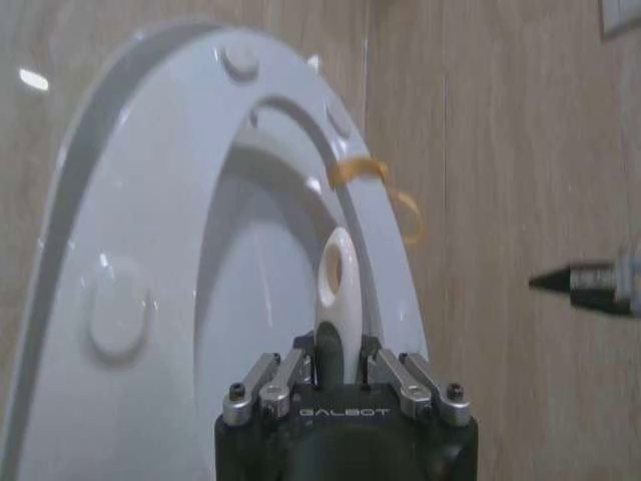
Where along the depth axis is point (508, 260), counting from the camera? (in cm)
Around 64.1 cm.
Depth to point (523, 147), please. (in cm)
It's about 64.7 cm away.
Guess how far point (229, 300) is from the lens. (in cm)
34.5 cm, roughly.
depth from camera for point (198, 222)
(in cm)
Somewhere near 24.7 cm.
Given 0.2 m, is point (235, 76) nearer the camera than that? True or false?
False
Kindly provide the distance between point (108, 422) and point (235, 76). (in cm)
The distance is about 23.8 cm.
